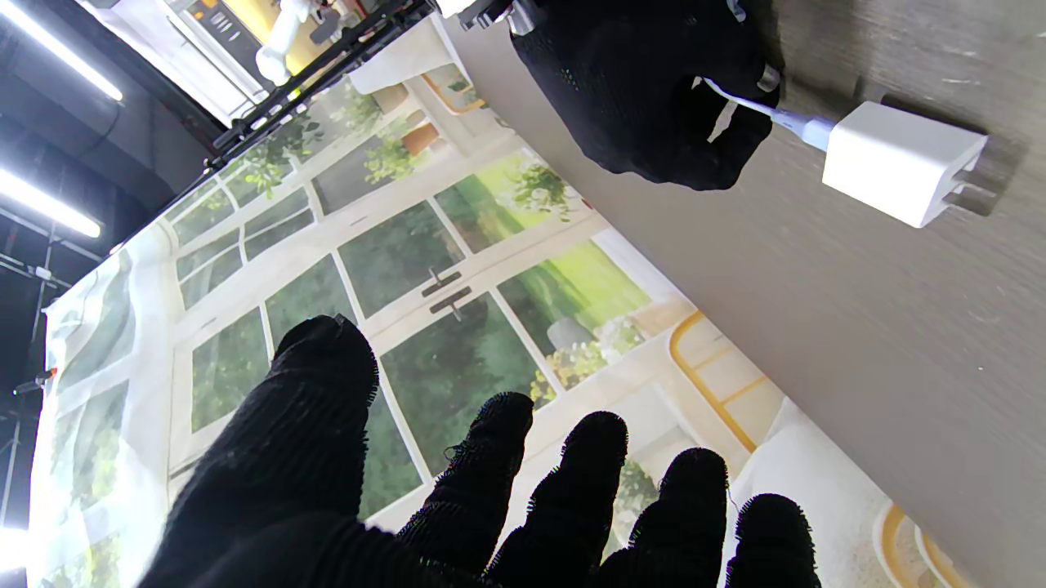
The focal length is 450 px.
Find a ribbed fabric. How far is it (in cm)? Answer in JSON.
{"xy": [615, 54], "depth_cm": 19.9}
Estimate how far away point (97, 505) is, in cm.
70.3
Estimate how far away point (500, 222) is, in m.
0.76
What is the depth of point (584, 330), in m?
0.62
